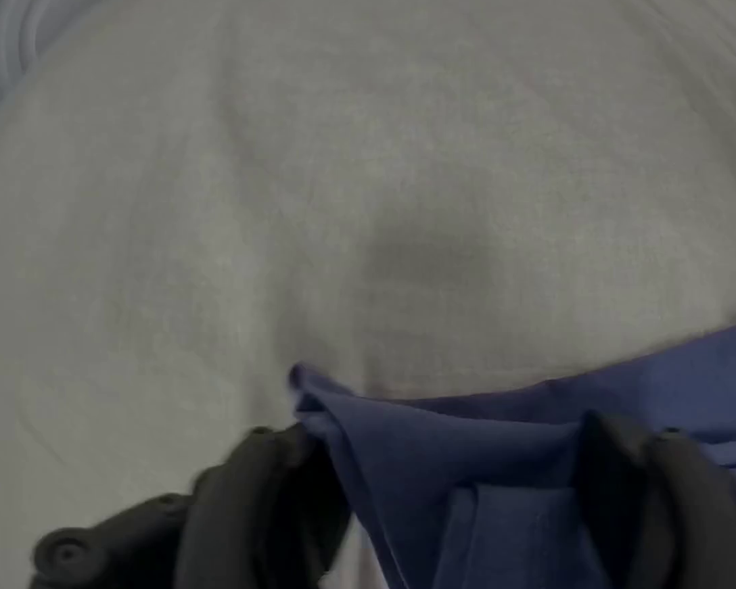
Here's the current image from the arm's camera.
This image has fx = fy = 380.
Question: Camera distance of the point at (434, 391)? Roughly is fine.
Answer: 11 centimeters

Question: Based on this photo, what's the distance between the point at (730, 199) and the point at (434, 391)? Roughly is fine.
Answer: 16 centimeters

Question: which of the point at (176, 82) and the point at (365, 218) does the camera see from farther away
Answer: The point at (176, 82)

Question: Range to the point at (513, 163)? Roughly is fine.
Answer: 14 centimeters

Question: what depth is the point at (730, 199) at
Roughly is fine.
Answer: 11 centimeters

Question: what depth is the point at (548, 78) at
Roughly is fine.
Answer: 16 centimeters

